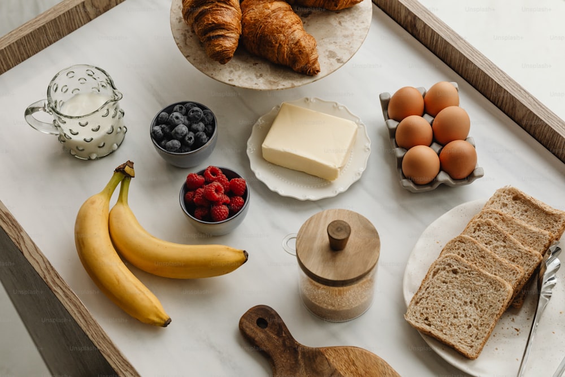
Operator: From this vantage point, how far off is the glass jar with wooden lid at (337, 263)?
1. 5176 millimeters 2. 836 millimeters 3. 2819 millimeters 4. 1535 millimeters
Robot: 2.
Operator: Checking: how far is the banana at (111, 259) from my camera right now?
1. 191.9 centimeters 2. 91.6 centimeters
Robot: 2.
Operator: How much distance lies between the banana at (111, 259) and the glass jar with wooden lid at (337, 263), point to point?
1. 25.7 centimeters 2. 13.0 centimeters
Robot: 1.
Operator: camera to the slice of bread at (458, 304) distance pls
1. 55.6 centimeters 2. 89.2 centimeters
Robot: 2.
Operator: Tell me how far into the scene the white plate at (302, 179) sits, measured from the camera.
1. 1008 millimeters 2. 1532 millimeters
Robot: 1.
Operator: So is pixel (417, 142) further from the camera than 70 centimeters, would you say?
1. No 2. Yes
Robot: 2.
